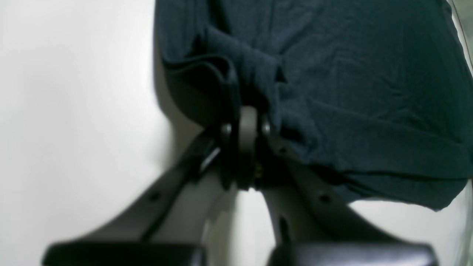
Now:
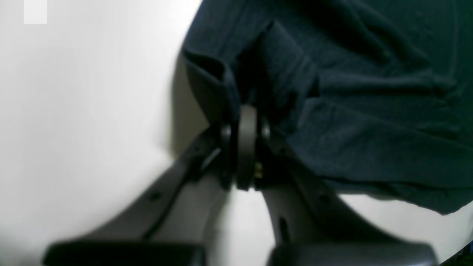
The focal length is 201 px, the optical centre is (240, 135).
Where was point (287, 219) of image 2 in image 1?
on the gripper
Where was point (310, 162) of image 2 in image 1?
hidden
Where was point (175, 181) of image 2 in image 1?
on the gripper
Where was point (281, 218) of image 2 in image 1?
on the gripper
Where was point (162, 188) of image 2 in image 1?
on the gripper
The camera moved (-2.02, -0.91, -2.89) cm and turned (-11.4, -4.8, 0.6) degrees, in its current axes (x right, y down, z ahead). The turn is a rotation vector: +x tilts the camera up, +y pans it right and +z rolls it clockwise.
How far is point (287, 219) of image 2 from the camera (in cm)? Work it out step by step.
In image 1: it moves with the camera, so can't triangulate
Depth ≈ 7.6 cm
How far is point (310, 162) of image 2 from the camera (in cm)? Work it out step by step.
In image 1: hidden, so can't triangulate
Depth ≈ 15.8 cm
